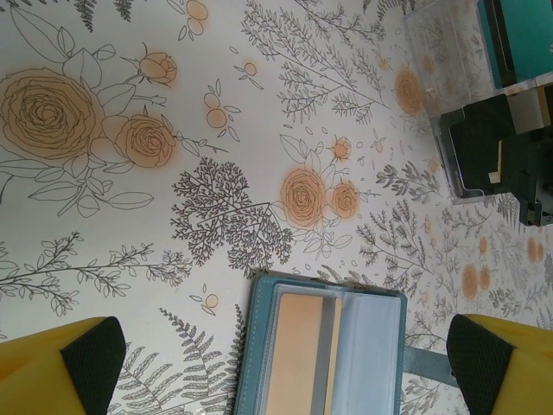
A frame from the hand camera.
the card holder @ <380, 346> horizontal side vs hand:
Right.
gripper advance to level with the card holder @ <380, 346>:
11.5 cm.
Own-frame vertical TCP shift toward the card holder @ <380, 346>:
Down.
